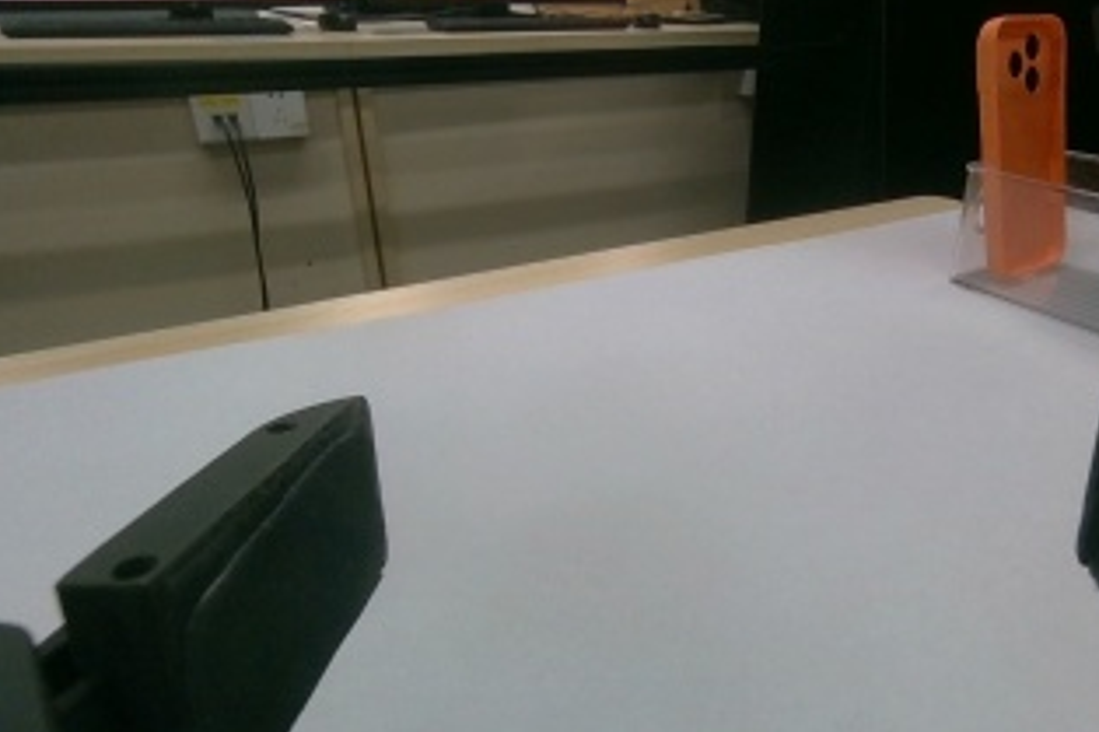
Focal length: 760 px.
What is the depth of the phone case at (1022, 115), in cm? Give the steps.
Actual span: about 14.8 cm
Edges: (1022, 15), (1022, 274)
Span in the image = 274 - 15 = 259 px
Depth = focal length * actual span / span in the image = 760 * 14.8 / 259 = 43.4 cm
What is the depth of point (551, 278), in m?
0.519
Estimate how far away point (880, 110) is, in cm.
146.9
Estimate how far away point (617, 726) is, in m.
0.185
